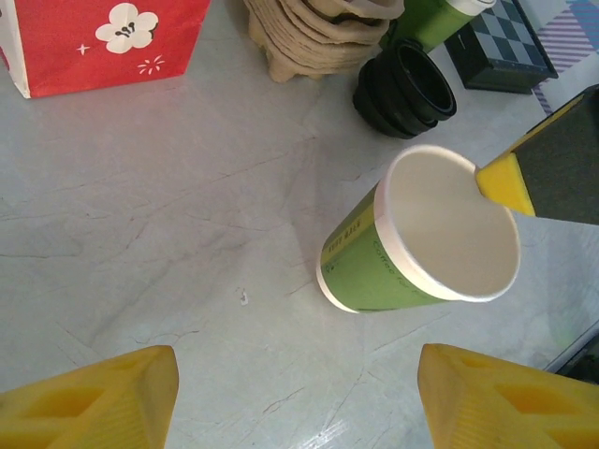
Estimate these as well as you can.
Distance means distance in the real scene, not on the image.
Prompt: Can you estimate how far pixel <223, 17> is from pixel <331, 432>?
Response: Approximately 0.351 meters.

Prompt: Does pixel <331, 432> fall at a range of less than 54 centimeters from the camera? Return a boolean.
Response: True

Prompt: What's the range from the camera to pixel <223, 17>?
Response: Approximately 0.331 meters.

